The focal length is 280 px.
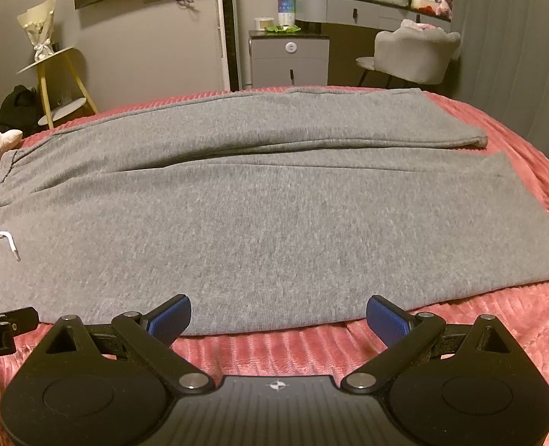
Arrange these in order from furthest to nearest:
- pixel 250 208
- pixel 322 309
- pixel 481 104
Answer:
pixel 481 104 → pixel 250 208 → pixel 322 309

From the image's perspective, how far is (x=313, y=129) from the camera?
31.3cm

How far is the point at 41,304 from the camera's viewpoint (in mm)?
165

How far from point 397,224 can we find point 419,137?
170mm

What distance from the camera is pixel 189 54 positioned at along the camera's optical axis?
5.366ft

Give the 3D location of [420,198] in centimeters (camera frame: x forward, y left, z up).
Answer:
(25.4, -14.3, 2.5)

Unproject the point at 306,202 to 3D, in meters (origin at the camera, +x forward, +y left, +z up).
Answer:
(0.242, -0.027, 0.017)

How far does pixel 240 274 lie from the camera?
0.190 meters

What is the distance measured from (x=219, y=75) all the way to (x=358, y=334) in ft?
6.518

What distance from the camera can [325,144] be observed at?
1.001ft

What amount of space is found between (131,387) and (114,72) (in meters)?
2.213

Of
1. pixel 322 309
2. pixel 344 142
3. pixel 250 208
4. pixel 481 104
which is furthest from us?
pixel 481 104

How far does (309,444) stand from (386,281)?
16.7 cm

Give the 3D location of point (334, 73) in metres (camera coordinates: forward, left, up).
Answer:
(1.439, -0.336, 0.851)

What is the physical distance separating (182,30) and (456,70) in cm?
174.0

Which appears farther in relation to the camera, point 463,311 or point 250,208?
point 250,208

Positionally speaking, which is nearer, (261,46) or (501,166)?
(501,166)

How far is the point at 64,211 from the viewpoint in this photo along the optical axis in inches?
9.41

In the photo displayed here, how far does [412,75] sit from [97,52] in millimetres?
2028

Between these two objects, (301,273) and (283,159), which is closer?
(301,273)

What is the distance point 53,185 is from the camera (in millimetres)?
289

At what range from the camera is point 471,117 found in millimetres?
505

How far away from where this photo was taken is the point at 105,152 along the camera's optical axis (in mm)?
312
